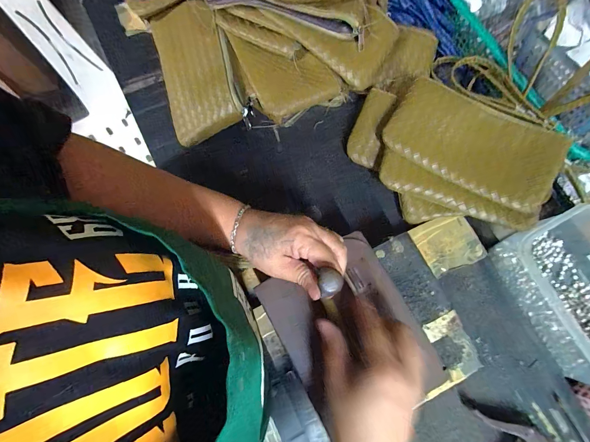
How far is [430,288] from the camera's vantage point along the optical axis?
32.8 cm

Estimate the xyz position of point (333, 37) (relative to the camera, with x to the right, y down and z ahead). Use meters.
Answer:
(0.050, -0.244, 0.382)

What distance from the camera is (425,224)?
1.260 feet

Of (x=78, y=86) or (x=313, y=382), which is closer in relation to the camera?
(x=313, y=382)

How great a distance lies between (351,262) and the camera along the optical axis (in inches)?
12.18

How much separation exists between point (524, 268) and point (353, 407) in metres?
0.328

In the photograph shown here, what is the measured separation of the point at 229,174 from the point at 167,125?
120 mm

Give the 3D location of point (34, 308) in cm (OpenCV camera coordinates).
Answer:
(-10.6, 3.6, 11.8)

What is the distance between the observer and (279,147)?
428 millimetres

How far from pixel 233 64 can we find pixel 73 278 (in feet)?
1.112

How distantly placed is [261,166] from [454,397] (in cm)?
37.9

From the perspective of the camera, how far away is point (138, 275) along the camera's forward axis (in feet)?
0.501

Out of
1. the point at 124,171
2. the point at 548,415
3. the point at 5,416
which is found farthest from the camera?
the point at 548,415

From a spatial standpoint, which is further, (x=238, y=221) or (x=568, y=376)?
(x=568, y=376)

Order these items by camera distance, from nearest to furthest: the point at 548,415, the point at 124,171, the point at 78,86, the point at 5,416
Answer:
the point at 5,416 → the point at 124,171 → the point at 548,415 → the point at 78,86

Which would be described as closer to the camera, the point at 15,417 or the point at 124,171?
the point at 15,417

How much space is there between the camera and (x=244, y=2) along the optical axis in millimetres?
355

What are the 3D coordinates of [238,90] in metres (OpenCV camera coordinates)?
(-0.075, -0.174, 0.383)

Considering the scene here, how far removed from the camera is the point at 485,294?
36.7 centimetres

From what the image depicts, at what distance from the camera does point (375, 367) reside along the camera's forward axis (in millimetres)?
216

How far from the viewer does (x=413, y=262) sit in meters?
0.335

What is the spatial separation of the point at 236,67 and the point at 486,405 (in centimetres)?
51.0

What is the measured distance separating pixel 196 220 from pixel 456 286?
324mm
